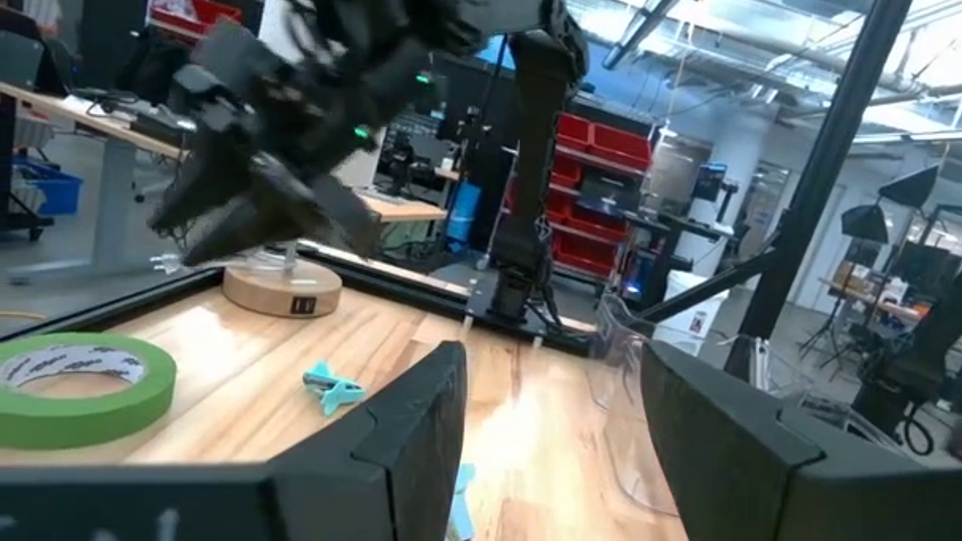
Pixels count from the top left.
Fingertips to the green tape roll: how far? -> Straight-line range from the fingertips to the green tape roll: 37.5 centimetres.
